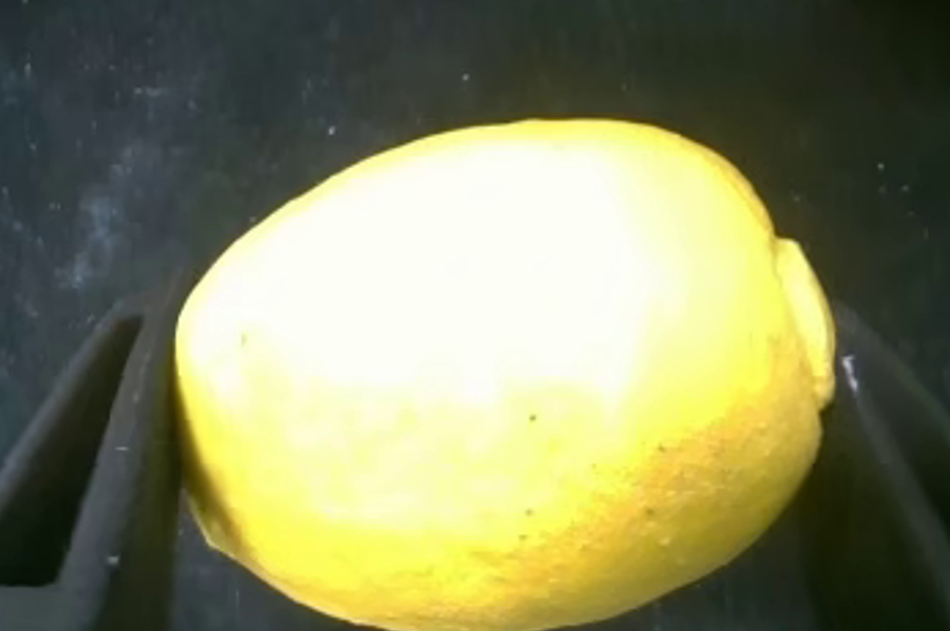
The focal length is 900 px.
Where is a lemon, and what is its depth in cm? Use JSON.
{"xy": [506, 341], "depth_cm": 8.5}
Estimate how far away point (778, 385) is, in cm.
9.0
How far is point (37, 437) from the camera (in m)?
0.092
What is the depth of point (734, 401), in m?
0.086
